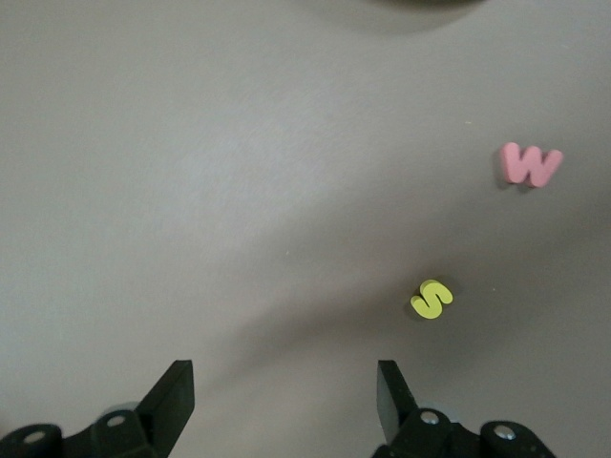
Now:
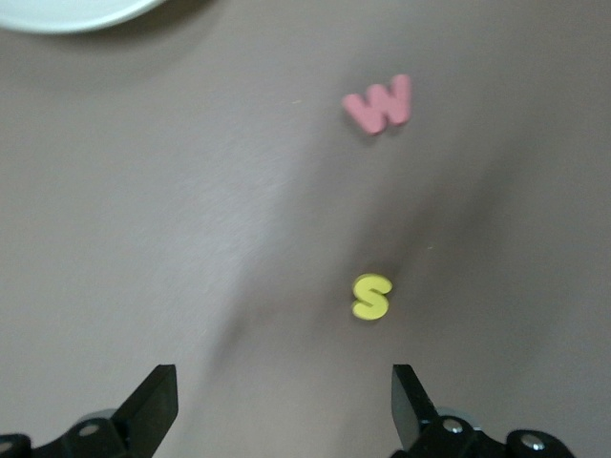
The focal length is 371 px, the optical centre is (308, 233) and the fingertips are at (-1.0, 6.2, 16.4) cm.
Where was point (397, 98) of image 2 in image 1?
[544, 167]
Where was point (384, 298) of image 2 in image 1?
[441, 305]
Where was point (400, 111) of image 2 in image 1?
[541, 177]
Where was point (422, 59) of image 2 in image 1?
[580, 148]
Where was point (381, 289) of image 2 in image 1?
[443, 298]
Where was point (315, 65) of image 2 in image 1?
[499, 103]
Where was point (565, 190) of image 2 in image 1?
out of view
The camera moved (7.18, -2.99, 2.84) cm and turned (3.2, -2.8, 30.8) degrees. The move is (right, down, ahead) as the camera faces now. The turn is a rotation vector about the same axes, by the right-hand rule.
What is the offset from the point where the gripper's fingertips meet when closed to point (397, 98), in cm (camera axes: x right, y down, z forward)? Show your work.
Match in image 1: (544, 167)
Lens distortion: small
Corrected for the turn = (544, 167) rotated by (-3.2, 2.8, -30.8) degrees = (502, 68)
Parallax in x = 502 - 397 = 105 px
Pixels from centre = 502 - 308 = 194 px
Depth = (focal length · move right - pixels from centre · move ahead) / parallax = (371 · 7.18 - 194 · 2.84) / 105 = (2663.78 - 550.96) / 105 = 2112.82 / 105 = 20.1 cm
Right of the camera = (x - centre x) · depth / focal length = (397 - 308) · 20.1 / 371 = 4.8 cm
Down from the camera = (y - centre y) · depth / focal length = (98 - 233) · 20.1 / 371 = -7.3 cm
From the fingertips = (right, down, depth) - fingertips = (4.8, -7.3, 20.1) - (-1.0, 6.2, 16.4) = (5.8, -13.5, 3.7) cm
Between the fingers? no
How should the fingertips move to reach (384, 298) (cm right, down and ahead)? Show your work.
Match in image 1: (441, 305)
Lens distortion: small
Corrected for the turn = (441, 305) rotated by (-3.2, 2.8, -30.8) degrees = (486, 242)
Parallax in x = 486 - 384 = 102 px
Pixels from centre = 486 - 308 = 178 px
Depth = (focal length · move right - pixels from centre · move ahead) / parallax = (371 · 7.18 - 178 · 2.84) / 102 = (2663.78 - 505.52) / 102 = 2158.26 / 102 = 21.2 cm
Right of the camera = (x - centre x) · depth / focal length = (384 - 308) · 21.2 / 371 = 4.3 cm
Down from the camera = (y - centre y) · depth / focal length = (298 - 233) · 21.2 / 371 = 3.7 cm
From the fingertips = (right, down, depth) - fingertips = (4.3, 3.7, 21.2) - (-1.0, 6.2, 16.4) = (5.3, -2.5, 4.8) cm
Between the fingers? no
